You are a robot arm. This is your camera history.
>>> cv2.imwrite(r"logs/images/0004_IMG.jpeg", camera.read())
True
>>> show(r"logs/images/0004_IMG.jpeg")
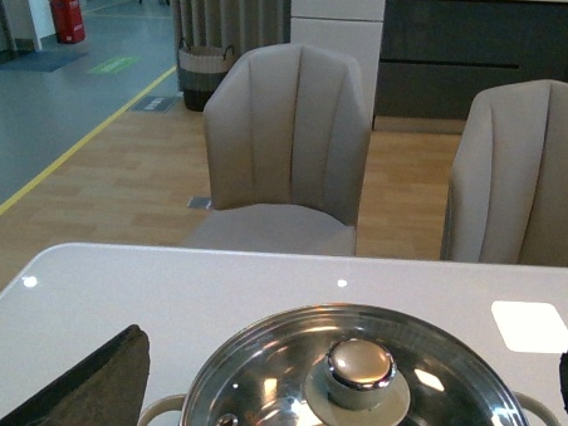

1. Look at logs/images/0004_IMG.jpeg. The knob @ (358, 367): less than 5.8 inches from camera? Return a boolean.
False
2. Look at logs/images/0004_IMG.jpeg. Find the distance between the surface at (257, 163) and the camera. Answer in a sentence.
As far as I can tell, the surface at (257, 163) is 61.1 inches from the camera.
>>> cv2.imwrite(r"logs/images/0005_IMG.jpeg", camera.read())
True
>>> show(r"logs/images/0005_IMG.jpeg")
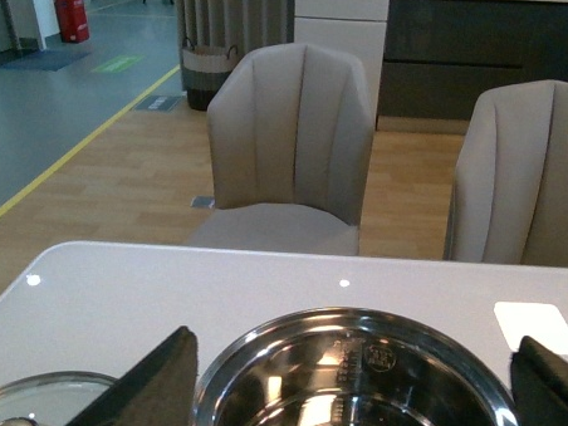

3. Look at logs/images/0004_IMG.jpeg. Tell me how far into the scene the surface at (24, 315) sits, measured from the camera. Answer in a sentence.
As far as I can tell, the surface at (24, 315) is 26.3 inches from the camera.
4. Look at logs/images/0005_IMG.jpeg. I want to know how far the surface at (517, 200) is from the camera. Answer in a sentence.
The surface at (517, 200) has a depth from the camera of 44.4 inches.
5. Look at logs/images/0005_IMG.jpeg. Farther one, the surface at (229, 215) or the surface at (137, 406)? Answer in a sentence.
Of the surface at (229, 215) and the surface at (137, 406), the camera is farther from the surface at (229, 215).
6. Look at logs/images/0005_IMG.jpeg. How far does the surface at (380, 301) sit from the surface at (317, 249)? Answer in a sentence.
Measured in 3D, the distance from the surface at (317, 249) to the surface at (380, 301) is 25.5 inches.
